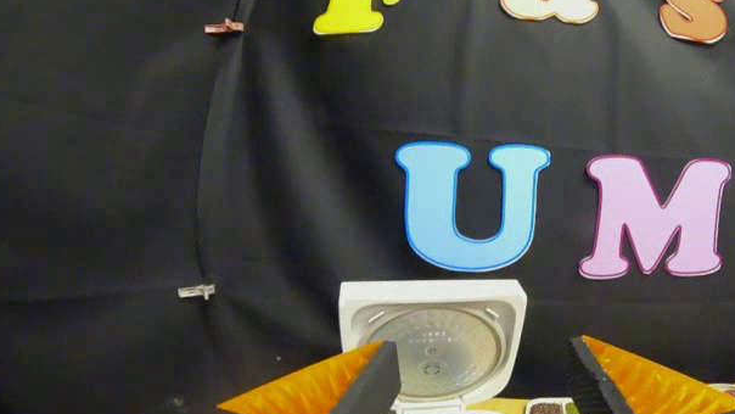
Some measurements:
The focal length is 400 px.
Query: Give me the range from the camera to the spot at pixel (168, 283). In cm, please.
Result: Approximately 82.7 centimetres.
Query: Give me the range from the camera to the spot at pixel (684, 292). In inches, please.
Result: 23.9 inches, roughly.
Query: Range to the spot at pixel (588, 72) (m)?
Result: Maybe 0.688 metres.
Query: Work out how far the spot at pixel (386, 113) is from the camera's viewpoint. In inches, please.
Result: About 32.8 inches from the camera.
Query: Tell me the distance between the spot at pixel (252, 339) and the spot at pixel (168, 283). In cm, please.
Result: Roughly 27.7 centimetres in a straight line.
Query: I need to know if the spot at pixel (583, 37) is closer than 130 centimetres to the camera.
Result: Yes.
